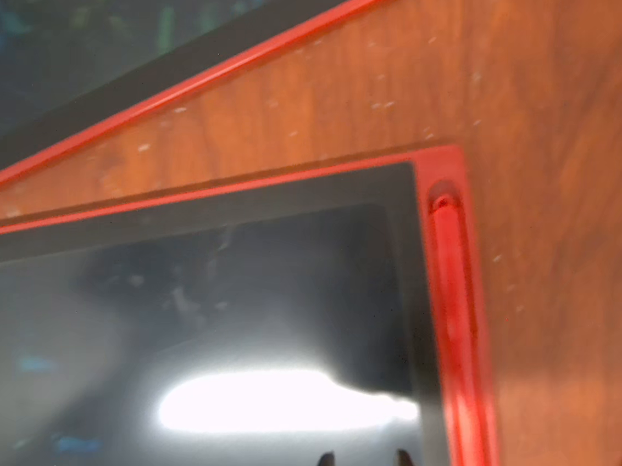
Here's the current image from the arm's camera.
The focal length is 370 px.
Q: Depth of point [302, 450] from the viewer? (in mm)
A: 131
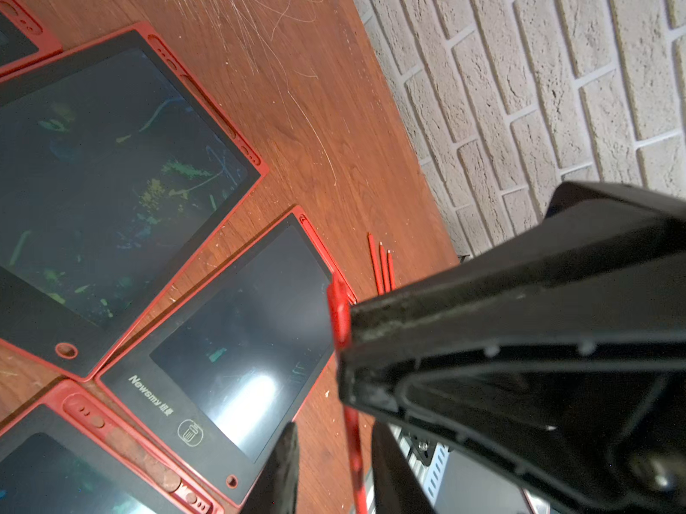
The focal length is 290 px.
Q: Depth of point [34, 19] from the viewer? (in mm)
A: 189
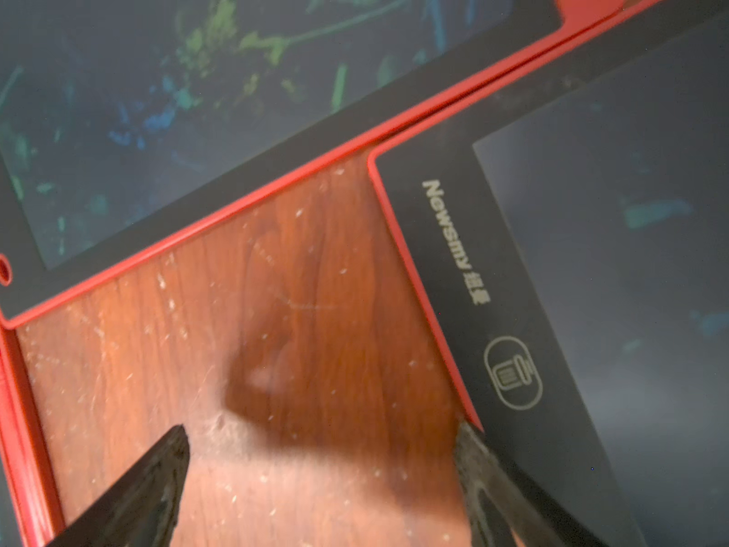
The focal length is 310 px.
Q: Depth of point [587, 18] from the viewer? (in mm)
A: 92
